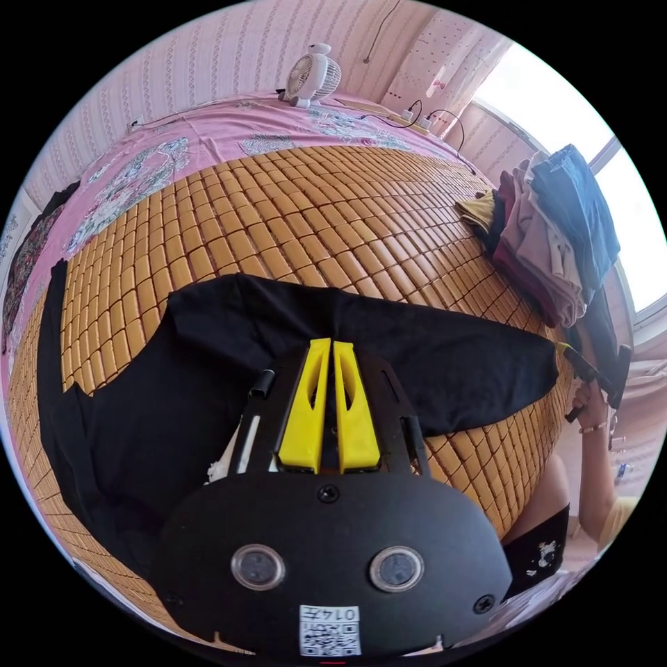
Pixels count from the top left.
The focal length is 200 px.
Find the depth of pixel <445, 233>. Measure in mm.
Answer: approximately 264 mm
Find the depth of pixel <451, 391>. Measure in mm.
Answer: approximately 183 mm
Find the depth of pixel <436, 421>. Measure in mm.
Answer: approximately 171 mm
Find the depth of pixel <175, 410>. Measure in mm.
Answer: approximately 124 mm
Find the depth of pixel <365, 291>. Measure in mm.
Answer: approximately 195 mm
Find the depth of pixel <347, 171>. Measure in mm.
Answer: approximately 255 mm
